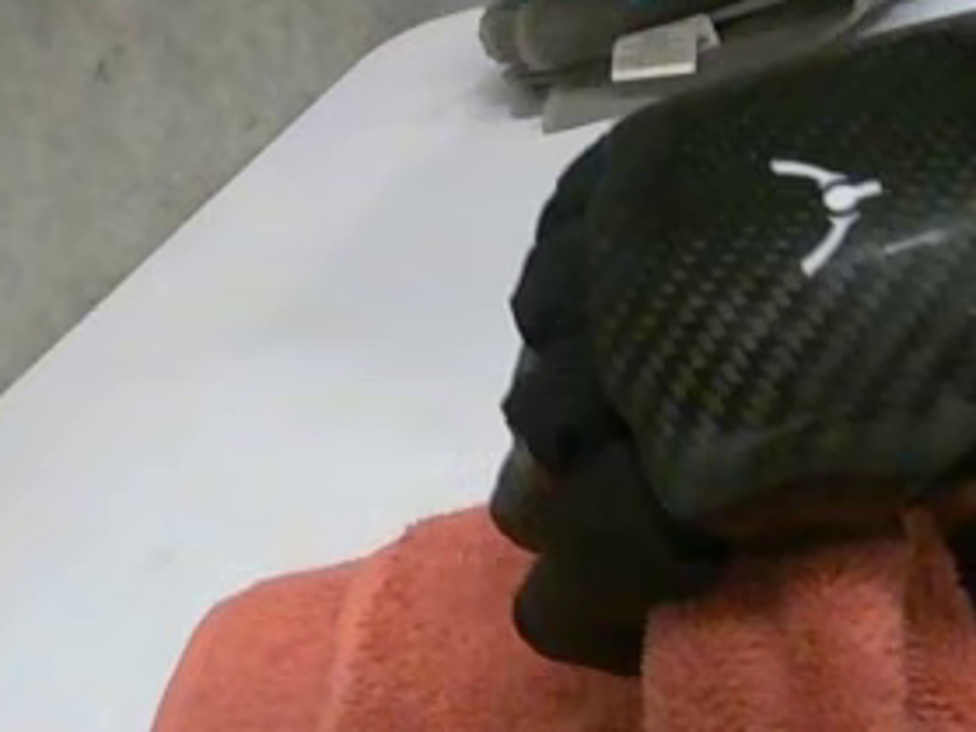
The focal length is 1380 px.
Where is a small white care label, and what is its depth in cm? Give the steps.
Location: (666, 50)
Edge pixels: (614, 67), (715, 39)
Size in the image = √((715 − 614)² + (67 − 39)²) = 105 px
True size ≈ 4.8 cm
Distance = focal length × true size / size in the image = 1380 × 4.8 / 105 = 63.1 cm
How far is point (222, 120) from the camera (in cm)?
89.6
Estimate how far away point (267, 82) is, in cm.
93.0
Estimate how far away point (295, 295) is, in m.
0.660
